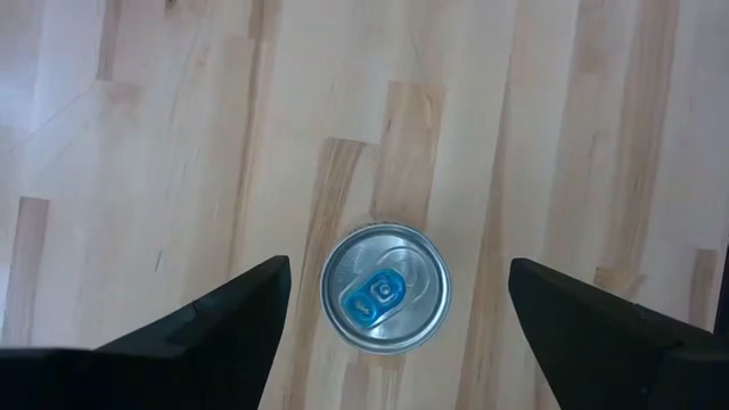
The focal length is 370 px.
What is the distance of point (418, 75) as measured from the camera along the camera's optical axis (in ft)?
0.902

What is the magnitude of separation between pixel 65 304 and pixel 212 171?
5.93 inches

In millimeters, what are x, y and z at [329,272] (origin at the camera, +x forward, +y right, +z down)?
(145, -15, 25)

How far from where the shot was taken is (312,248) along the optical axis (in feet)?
0.908

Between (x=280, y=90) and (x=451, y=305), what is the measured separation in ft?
0.677

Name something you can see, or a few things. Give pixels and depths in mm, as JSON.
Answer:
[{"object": "can", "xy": [386, 286], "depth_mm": 144}]

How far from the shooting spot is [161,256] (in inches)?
10.86

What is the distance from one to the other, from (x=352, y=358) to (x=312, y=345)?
3.2cm

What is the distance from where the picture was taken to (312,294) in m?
0.277

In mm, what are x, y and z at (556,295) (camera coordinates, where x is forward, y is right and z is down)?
(84, 43, 20)

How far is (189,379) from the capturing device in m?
0.057

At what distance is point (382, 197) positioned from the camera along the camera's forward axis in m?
0.276

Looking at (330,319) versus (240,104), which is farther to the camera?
(240,104)

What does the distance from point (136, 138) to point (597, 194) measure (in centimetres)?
35.0

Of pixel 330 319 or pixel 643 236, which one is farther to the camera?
pixel 643 236

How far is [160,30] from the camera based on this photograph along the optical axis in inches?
10.74

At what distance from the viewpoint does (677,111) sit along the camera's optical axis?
276 mm
